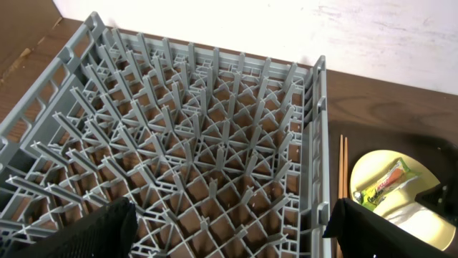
Align with the grey dish rack located at (x=179, y=126): left or right?
left

In the approach direction, what's the distance between the fingertips and the grey dish rack located at (x=179, y=126)? Spell it out.
thirteen inches

